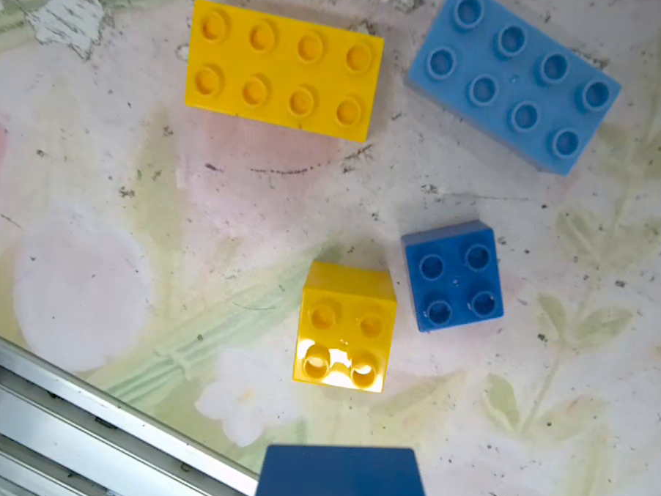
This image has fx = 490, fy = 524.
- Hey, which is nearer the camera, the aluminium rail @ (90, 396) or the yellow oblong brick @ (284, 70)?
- The yellow oblong brick
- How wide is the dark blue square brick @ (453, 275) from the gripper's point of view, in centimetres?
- 3.2 cm
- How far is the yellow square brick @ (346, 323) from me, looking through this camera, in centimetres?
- 16.4 cm
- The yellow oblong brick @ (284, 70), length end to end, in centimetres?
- 6.3 cm
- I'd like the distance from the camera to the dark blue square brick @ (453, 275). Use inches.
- 7.0 in
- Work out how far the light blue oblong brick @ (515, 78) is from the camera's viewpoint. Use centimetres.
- 16.1 cm
